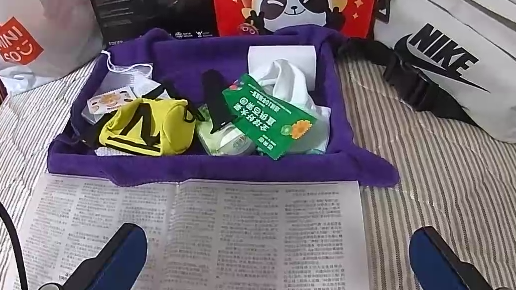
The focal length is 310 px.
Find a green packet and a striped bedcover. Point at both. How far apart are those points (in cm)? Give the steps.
Green packet: pixel (267, 120), depth ≈ 30.6 cm
Striped bedcover: pixel (491, 196), depth ≈ 28.5 cm
Offset across the image ≈ 26.5 cm
Depth offset = 30.6 - 28.5 = 2.1 cm
Total distance = √(offset across the image² + depth offset²) = √(26.5² + 2.1²) = 26.6 cm
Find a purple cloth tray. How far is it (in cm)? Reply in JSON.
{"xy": [178, 60], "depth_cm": 41.4}
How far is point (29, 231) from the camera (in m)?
0.257
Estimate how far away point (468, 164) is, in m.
0.313
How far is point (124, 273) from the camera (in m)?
0.083
